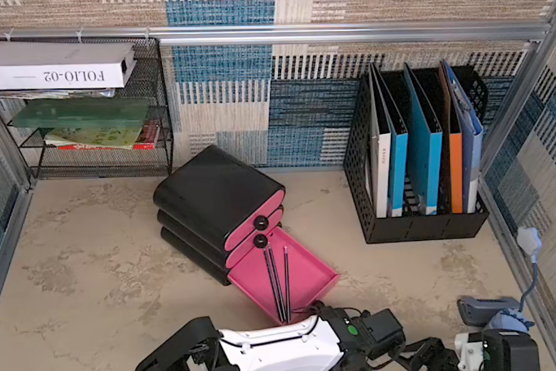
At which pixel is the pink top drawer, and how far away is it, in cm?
(260, 214), 92.9 cm
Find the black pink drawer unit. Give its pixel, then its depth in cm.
(229, 228), 88.6 cm
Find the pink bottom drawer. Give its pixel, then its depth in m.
(310, 275), 1.019 m
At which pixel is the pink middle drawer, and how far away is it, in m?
(245, 246), 0.948 m
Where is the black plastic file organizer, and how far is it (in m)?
(409, 165), 0.916 m
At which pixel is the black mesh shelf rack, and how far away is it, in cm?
(125, 131), 104.3 cm
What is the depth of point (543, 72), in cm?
101.6
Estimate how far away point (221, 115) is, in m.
1.148
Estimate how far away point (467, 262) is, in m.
1.052
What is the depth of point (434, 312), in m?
0.976
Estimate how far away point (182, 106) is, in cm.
112.3
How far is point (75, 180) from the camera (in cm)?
123.9
